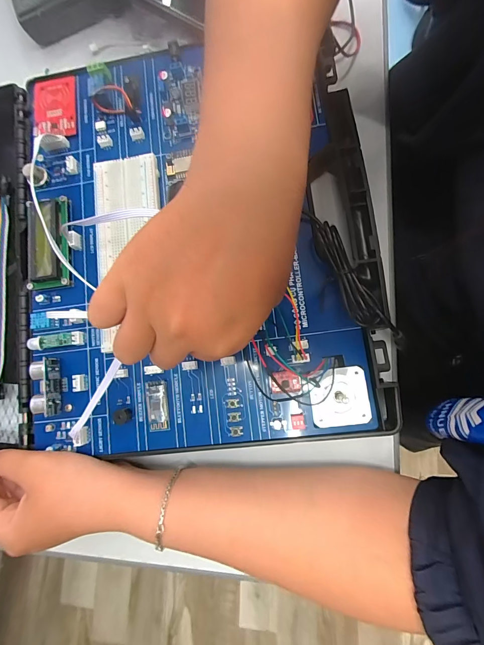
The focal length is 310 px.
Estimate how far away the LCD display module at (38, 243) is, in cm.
26.6
